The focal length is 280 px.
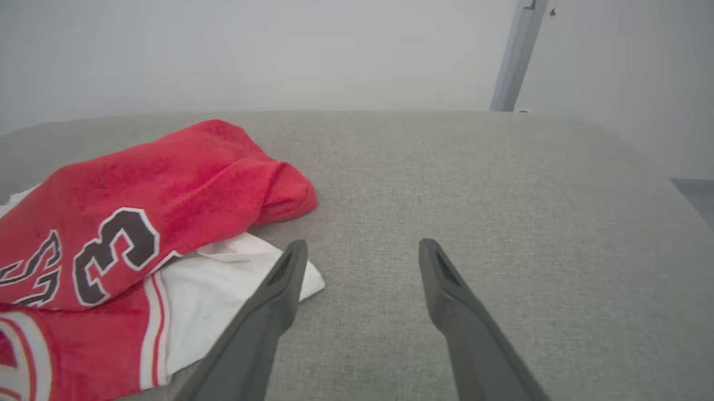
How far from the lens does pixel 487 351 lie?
63 millimetres

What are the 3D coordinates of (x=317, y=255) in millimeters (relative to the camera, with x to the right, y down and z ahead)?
(-31, 46, 225)

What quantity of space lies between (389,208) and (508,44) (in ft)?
1.469

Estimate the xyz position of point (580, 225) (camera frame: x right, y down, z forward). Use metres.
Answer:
(0.198, 0.023, 0.239)

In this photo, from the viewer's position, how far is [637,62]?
1.640ft

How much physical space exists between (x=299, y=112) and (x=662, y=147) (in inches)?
31.93

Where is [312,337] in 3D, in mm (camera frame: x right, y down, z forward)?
(-29, 93, 184)

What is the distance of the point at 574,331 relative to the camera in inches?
6.95

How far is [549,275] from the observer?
0.675 ft

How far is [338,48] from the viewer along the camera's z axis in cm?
51.4

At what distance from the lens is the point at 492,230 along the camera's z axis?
0.236m

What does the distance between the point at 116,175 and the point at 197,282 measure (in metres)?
0.099

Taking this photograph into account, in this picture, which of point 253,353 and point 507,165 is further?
point 507,165

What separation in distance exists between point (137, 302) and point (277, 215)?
0.115 m

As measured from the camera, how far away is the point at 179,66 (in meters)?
0.554

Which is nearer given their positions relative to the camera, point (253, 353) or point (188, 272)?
point (253, 353)

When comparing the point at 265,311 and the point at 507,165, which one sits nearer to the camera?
the point at 265,311

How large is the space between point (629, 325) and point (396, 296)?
0.516ft

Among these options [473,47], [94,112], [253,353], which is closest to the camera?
[253,353]

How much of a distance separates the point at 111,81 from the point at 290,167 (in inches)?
25.49

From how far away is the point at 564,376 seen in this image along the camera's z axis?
15.9cm

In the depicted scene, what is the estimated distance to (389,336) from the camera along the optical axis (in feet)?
0.597

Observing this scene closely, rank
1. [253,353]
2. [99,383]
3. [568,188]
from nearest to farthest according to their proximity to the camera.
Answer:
[253,353]
[99,383]
[568,188]
